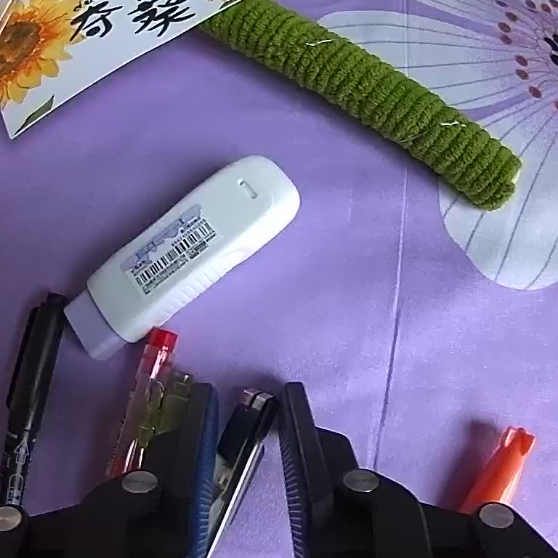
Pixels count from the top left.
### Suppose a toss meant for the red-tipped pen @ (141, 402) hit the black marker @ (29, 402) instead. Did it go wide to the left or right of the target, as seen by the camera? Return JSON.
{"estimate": "left"}

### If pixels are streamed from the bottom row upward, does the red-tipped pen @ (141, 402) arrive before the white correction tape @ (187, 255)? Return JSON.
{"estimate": "yes"}

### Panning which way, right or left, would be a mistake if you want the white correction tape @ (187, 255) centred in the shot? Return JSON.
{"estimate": "right"}

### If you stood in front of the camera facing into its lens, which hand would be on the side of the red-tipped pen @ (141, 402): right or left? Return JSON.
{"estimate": "right"}

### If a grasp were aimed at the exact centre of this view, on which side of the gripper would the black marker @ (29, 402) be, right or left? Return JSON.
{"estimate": "left"}

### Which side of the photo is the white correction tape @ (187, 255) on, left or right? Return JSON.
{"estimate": "left"}

